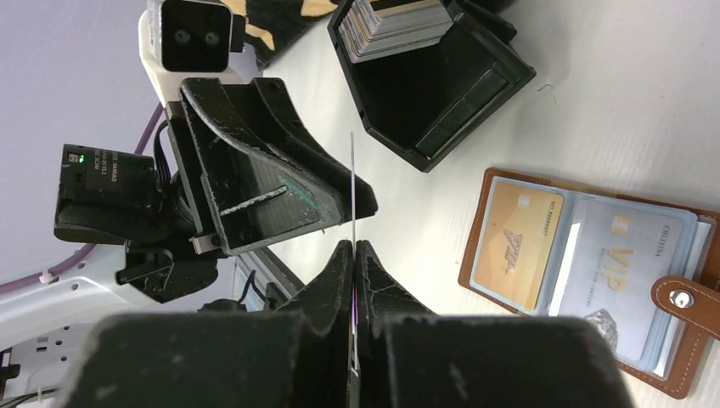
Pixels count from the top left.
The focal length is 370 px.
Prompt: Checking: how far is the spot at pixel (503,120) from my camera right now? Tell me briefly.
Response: Close to 29.5 cm.

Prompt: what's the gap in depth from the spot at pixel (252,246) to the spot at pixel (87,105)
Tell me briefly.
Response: Around 42.1 cm, I think.

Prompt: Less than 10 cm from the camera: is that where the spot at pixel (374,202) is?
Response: No.

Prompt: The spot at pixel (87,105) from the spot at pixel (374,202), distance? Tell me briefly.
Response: Best guess: 65.8 cm.

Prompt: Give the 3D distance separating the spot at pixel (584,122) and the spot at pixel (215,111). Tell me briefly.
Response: Looks like 23.4 cm.

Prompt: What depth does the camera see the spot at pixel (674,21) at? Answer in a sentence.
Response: The camera is 20.8 cm from the spot at pixel (674,21).

